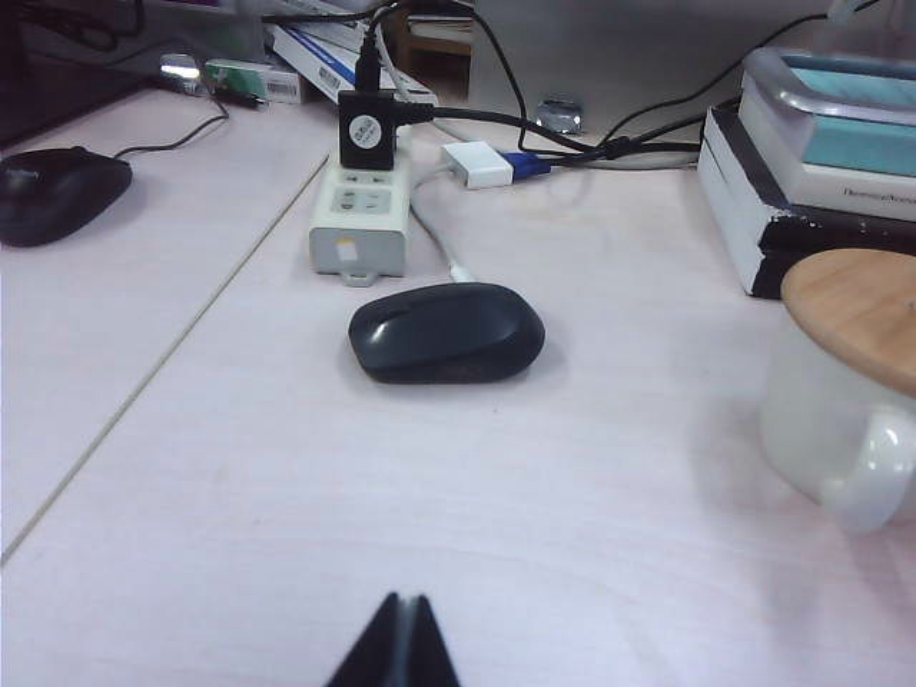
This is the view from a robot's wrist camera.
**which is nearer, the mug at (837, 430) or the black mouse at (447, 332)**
The mug.

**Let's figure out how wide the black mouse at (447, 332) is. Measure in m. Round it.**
0.05 meters.

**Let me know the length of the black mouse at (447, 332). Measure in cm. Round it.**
10 centimeters.

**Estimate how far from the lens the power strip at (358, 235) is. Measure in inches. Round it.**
15 inches.

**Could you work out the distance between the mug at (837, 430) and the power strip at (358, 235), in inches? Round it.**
10 inches.

